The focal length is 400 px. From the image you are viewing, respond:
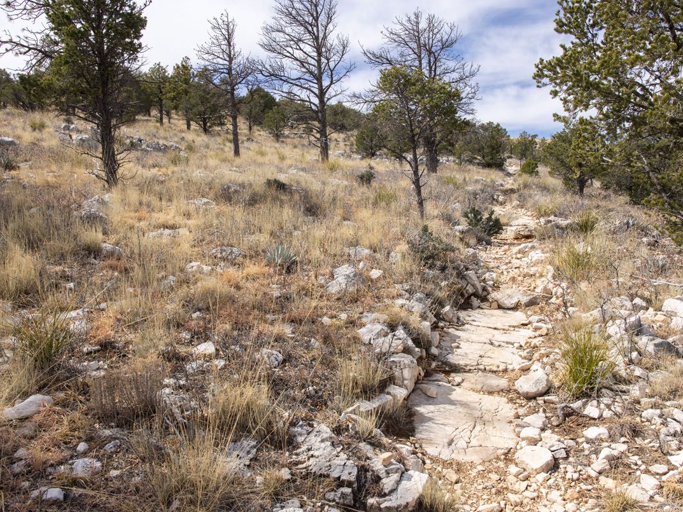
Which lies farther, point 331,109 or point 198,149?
point 331,109

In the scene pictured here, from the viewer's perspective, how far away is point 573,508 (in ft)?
8.06

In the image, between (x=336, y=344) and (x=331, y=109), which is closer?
(x=336, y=344)

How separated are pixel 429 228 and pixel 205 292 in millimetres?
5177

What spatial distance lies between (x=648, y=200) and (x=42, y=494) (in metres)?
6.10

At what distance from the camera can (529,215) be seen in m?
11.7

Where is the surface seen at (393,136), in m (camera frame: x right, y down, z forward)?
(1.25, -2.84, 9.41)

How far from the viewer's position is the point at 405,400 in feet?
11.8

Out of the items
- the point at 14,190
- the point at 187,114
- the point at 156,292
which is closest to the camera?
the point at 156,292

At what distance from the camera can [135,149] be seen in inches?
471

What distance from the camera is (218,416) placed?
2.65 metres

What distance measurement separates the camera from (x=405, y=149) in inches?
390

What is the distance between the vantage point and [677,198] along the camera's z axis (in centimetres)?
492

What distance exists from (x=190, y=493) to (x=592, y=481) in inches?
101

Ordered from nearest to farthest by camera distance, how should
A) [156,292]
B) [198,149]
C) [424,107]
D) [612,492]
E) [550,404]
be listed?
[612,492] → [550,404] → [156,292] → [424,107] → [198,149]

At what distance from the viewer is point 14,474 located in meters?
2.15

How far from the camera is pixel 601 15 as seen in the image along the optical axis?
4644 millimetres

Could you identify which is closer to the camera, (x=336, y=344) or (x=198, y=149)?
(x=336, y=344)

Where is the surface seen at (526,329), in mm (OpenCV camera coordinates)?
(2411, 951, 5095)

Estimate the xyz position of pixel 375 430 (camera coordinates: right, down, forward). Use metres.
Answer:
(0.26, 1.30, 2.93)

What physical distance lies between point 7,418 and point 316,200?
25.6 ft

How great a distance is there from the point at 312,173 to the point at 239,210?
23.4 ft

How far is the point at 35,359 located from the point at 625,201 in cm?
1616
